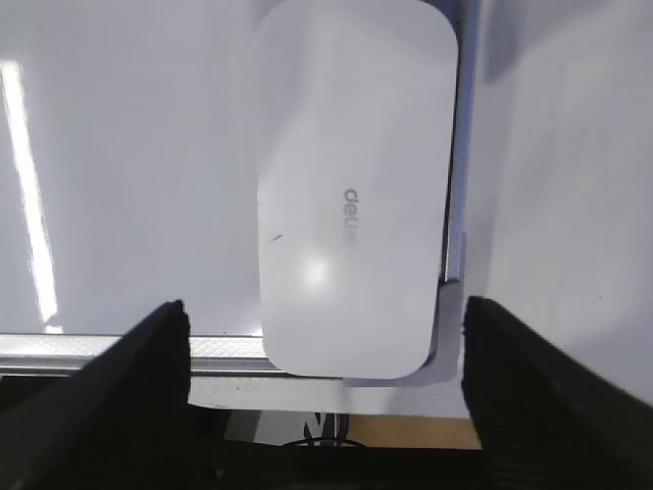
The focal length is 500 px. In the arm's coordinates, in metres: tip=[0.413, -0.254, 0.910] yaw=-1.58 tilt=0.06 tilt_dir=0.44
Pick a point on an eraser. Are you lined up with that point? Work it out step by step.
Eraser: pixel (352, 195)
Where the gripper would land: (325, 251)
Gap right in the image ~ 0.009 m
Gap up in the image ~ 0.019 m
Image right, in the arm's axes = (cos(yaw), sin(yaw)) = (cos(-1.58), sin(-1.58)) = (-0.009, -1.000)
Image up, in the arm's axes = (-sin(yaw), cos(yaw)) = (1.000, -0.009)
Move = gap right * image right + gap up * image up = 0.009 * (-0.009, -1.000) + 0.019 * (1.000, -0.009) = (0.019, -0.009) m
New position = tip + move = (0.413, -0.254) + (0.019, -0.009) = (0.432, -0.263) m
Distance to move = sqrt(0.019**2 + (-0.009)**2) = 0.021 m
Lined up (within 0.02 m)? 0.021 >= 0.02, so no
